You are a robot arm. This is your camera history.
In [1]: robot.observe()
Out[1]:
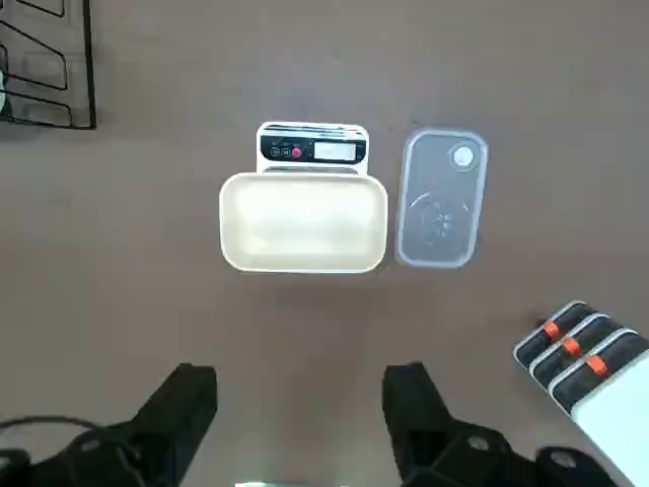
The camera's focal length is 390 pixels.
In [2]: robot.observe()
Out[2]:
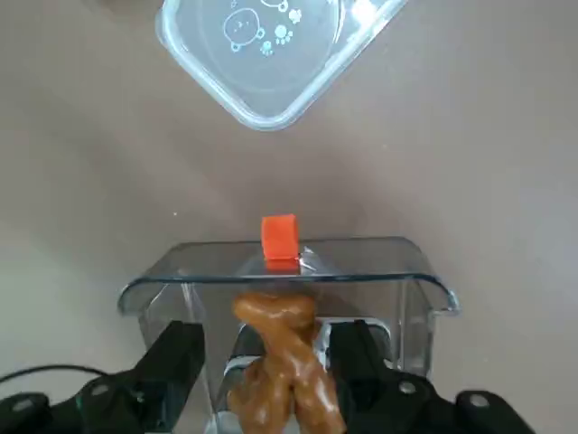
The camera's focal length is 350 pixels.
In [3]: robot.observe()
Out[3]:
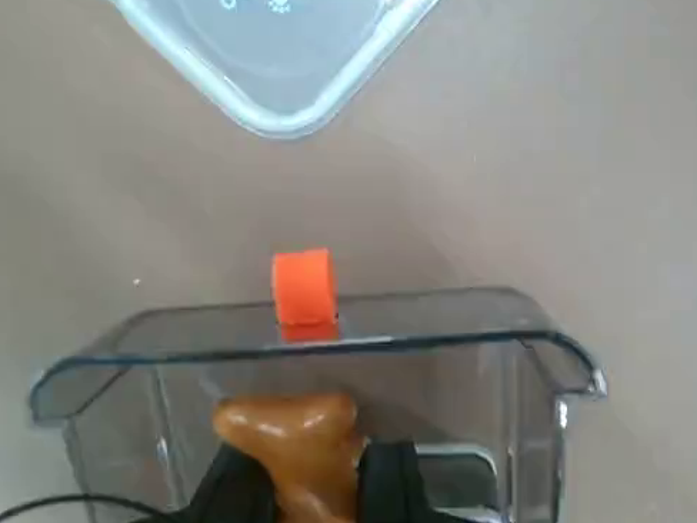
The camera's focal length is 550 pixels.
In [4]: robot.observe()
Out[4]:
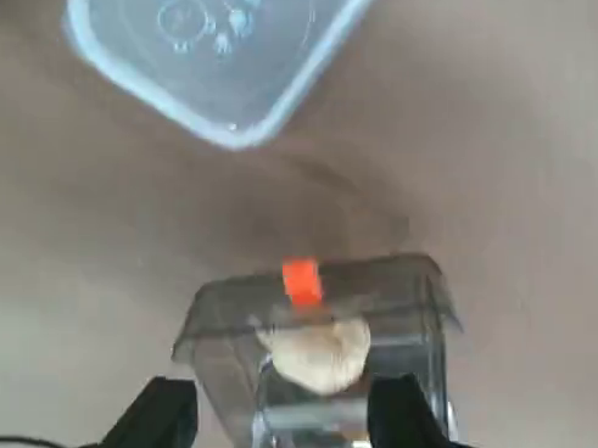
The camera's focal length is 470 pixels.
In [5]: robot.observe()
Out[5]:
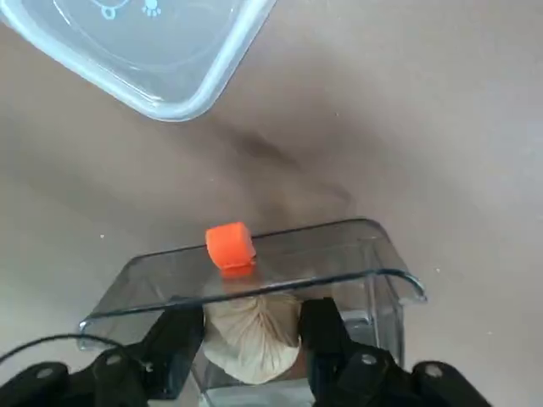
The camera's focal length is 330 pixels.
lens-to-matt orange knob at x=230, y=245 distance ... 14 cm
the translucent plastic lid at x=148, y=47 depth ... 16 cm
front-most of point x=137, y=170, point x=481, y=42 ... Point x=481, y=42
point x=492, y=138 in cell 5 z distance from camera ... 18 cm
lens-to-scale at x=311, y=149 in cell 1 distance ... 52 cm
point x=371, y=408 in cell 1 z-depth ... 63 cm
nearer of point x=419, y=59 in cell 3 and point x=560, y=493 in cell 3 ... Point x=419, y=59 in cell 3
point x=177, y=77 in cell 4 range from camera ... 24 cm
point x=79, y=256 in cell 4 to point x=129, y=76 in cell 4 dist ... 13 cm
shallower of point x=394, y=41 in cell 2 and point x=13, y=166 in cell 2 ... Point x=394, y=41 in cell 2
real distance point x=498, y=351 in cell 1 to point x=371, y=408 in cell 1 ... 22 cm
